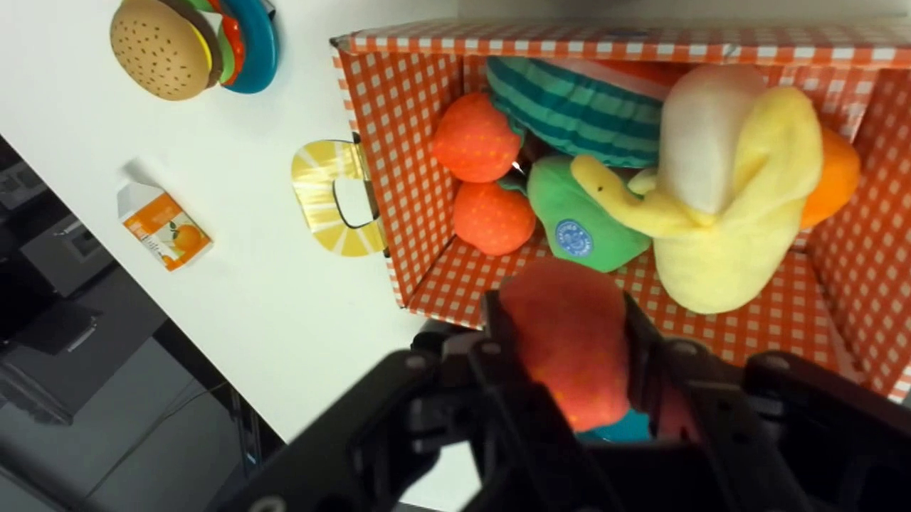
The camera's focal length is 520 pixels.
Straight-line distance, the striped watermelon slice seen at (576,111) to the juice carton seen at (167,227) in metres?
They're about 0.466 m apart.
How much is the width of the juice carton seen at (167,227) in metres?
Around 0.053 m across.
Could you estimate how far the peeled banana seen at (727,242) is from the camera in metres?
Estimated at 0.212 m.
